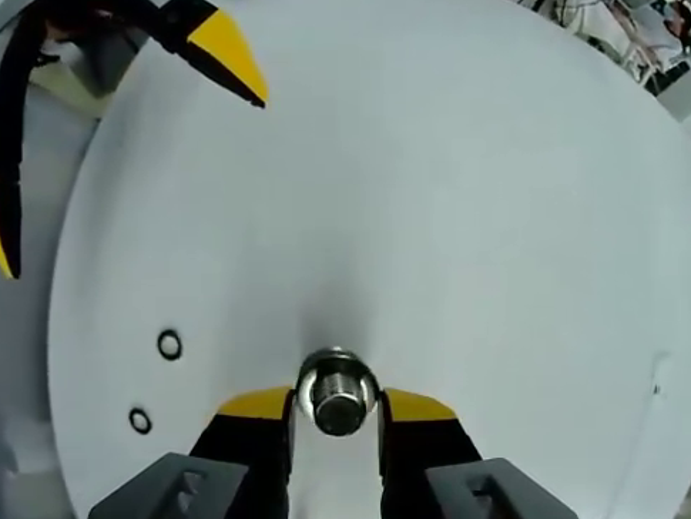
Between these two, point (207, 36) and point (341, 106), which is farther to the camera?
point (341, 106)

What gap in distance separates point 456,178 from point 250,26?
8.72 inches

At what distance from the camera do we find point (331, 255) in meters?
0.170

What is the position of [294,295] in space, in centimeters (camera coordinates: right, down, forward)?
(-2.8, 2.0, 16.5)

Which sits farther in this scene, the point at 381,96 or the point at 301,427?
the point at 381,96

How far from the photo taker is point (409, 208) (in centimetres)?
17.9

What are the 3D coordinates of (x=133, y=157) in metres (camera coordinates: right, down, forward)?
(-0.154, -0.076, 0.173)

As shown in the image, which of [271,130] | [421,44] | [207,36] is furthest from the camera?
[421,44]

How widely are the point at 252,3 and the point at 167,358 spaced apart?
0.321 m

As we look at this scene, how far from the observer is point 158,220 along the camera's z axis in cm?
16.6

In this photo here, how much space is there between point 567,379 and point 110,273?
1.094 feet

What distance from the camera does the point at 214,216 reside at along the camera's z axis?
0.169 metres

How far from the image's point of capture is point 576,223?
0.621 feet

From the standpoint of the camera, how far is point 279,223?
0.562 feet

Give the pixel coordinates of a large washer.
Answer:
[309,392]

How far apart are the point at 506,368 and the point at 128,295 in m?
0.246

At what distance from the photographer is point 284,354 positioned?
159 millimetres

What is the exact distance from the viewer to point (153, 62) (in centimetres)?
19.0
